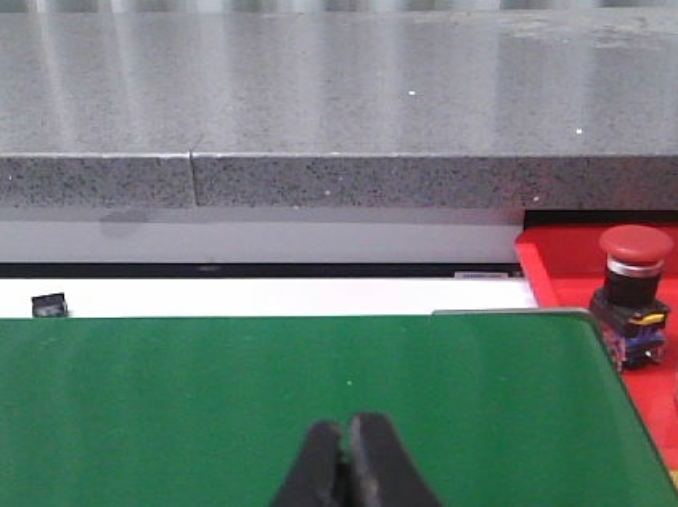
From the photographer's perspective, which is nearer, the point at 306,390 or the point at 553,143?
the point at 306,390

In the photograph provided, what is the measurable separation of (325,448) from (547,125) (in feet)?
1.635

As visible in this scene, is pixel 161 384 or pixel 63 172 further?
pixel 63 172

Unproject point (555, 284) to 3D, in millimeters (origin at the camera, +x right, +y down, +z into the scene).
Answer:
(149, 22, 545)

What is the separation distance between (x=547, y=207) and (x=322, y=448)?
0.449 m

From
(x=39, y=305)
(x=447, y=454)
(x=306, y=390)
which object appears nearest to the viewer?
(x=447, y=454)

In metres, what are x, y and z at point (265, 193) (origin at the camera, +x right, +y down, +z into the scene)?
(-0.049, -0.040, 0.532)

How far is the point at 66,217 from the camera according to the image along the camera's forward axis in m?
0.564

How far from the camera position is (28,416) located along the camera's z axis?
12.54 inches

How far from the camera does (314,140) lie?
1.788 ft

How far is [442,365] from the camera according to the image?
1.126 feet

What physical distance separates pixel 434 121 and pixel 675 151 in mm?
163

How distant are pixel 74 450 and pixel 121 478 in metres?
0.027

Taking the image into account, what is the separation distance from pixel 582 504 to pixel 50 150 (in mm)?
416

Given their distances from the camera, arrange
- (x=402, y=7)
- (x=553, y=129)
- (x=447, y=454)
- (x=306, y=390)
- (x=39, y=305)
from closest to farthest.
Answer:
(x=447, y=454) → (x=306, y=390) → (x=39, y=305) → (x=553, y=129) → (x=402, y=7)

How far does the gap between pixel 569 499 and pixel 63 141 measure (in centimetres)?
42.4

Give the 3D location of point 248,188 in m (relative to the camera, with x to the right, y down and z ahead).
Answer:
(-0.061, -0.044, 0.531)

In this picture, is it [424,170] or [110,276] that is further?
[110,276]

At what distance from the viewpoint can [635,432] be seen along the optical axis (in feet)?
0.988

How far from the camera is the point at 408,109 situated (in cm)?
60.2

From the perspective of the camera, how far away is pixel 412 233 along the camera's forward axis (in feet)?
1.842

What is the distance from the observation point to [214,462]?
0.952 feet

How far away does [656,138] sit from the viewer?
52.8cm
